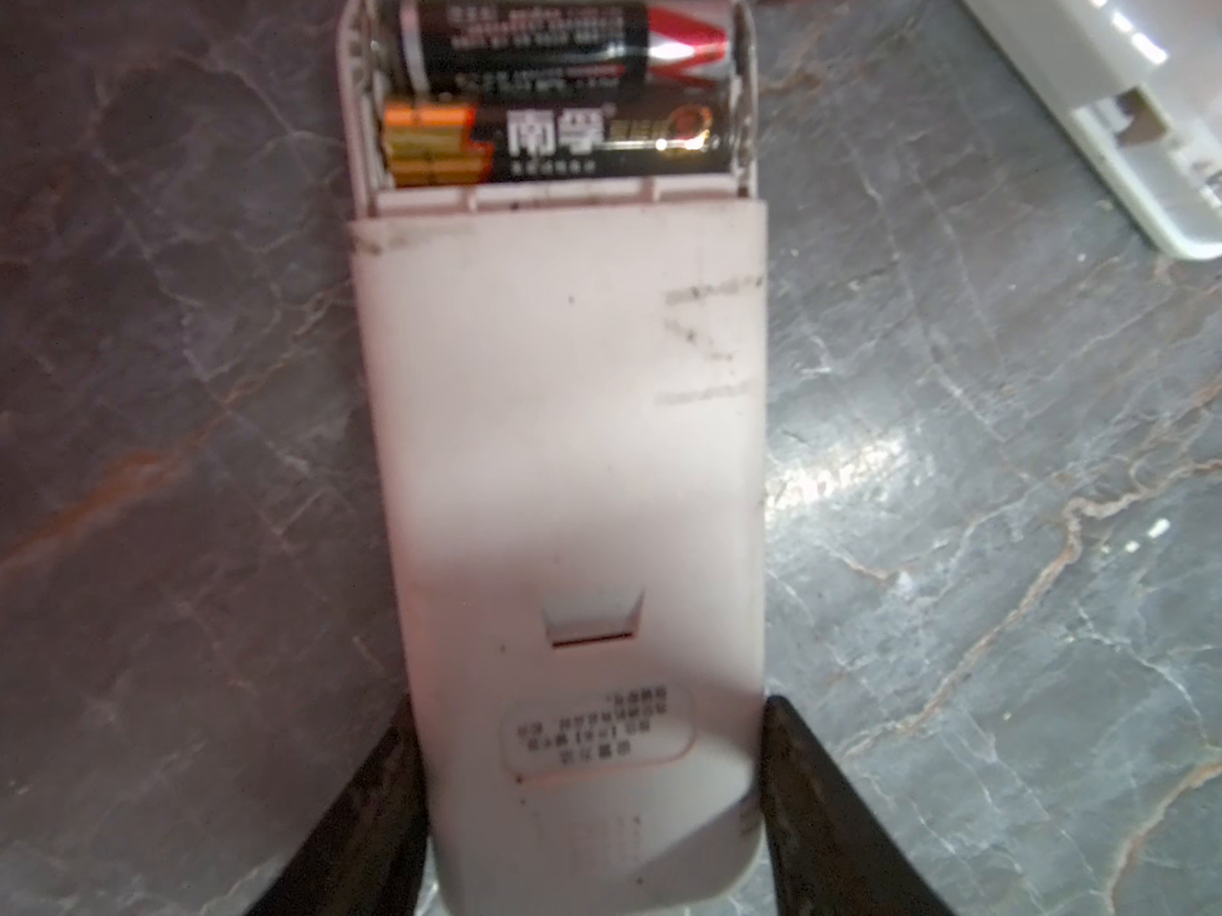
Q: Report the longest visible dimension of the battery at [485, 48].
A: 41 mm
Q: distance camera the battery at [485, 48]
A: 68 mm
